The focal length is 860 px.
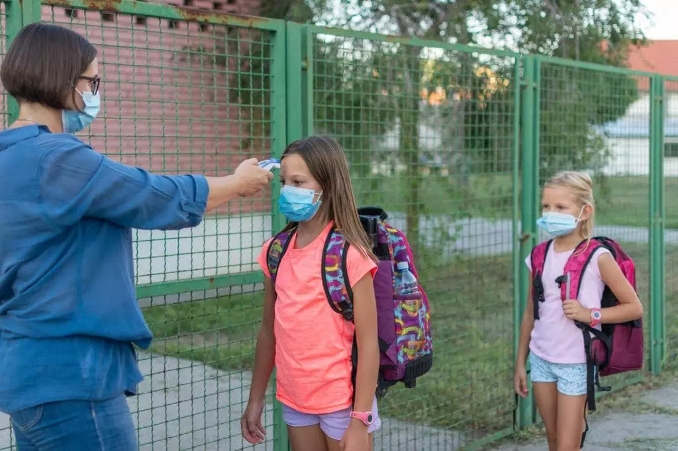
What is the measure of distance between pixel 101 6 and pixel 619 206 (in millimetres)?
4879

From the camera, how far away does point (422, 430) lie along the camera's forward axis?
524cm

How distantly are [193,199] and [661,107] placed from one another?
5985mm

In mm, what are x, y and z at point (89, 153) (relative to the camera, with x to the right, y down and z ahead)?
(-691, -199, 2373)

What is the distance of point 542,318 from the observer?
4312 millimetres

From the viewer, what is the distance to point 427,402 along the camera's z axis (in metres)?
5.68

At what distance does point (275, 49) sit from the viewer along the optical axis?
157 inches

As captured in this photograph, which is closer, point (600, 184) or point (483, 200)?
point (483, 200)

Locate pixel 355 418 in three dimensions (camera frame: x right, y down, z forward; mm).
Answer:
(61, 697, 3098)

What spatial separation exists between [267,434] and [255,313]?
3207 mm

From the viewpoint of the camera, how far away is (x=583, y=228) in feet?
14.1

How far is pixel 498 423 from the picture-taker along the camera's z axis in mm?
5637

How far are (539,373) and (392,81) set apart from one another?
6.05ft

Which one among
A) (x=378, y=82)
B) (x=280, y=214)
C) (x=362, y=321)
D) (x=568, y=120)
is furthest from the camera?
(x=568, y=120)

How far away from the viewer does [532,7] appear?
9.40 metres

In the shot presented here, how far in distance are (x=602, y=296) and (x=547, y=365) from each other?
43cm

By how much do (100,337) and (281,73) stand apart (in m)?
1.93

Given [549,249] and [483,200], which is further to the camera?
[483,200]

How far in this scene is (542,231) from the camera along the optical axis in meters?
6.30

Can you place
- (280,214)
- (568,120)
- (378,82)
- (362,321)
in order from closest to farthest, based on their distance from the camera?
(362,321)
(280,214)
(378,82)
(568,120)

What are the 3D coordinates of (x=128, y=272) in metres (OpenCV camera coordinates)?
(-0.62, 0.14, 2.52)

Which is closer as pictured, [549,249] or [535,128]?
[549,249]

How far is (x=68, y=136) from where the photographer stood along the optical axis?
2.41 m
